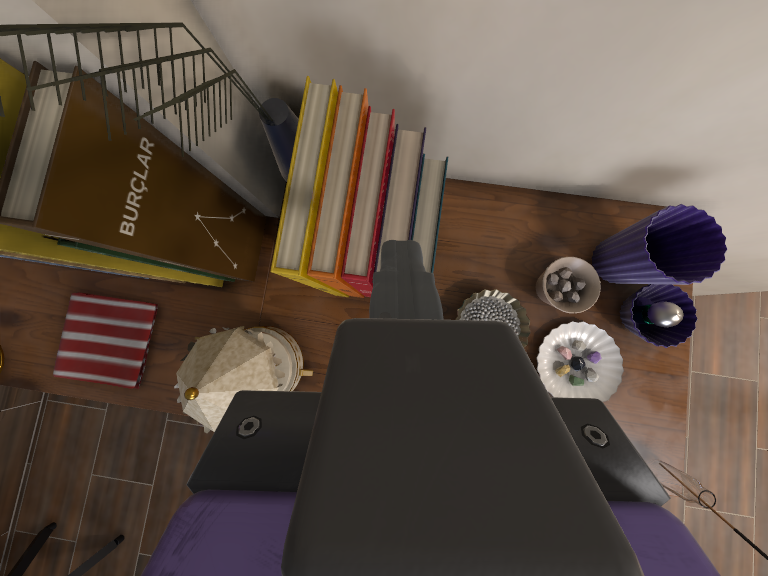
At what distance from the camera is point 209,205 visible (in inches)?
14.94

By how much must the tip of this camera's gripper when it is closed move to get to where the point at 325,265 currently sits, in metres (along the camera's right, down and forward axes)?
(-0.062, 0.000, 0.088)

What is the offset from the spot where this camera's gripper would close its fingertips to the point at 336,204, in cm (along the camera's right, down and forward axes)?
(-5.3, -5.5, 9.3)

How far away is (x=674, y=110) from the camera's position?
0.321 metres

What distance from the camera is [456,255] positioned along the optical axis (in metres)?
0.527

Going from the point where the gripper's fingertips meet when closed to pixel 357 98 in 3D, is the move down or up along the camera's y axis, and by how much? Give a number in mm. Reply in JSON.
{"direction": "up", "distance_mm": 158}

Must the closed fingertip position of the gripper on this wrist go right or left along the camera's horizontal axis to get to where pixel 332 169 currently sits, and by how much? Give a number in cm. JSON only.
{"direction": "left", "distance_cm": 5.7}

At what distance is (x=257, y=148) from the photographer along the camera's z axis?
1.423 feet

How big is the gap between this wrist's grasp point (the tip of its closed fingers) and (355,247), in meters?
0.110

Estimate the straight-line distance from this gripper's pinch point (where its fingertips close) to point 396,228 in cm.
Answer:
13.4

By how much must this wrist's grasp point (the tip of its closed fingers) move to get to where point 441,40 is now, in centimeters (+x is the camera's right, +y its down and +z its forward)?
(4.6, -22.1, 11.3)

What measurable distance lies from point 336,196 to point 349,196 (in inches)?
0.48

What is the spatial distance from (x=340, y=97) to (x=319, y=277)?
170 mm

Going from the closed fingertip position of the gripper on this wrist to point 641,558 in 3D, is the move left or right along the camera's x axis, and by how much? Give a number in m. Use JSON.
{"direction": "right", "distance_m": 0.026}

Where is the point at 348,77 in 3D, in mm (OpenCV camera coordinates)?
(-42, -250, 342)

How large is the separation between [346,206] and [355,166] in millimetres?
42

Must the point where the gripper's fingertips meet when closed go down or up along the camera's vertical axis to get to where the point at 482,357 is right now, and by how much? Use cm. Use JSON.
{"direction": "down", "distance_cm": 3.0}

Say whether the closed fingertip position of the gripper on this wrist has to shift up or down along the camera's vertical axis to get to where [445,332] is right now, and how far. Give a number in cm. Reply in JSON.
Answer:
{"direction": "down", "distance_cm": 2.7}

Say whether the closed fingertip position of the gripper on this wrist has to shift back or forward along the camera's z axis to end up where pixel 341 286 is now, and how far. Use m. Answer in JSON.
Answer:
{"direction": "forward", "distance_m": 0.155}

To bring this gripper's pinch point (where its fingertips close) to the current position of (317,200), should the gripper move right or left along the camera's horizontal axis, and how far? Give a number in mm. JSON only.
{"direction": "left", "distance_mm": 69}
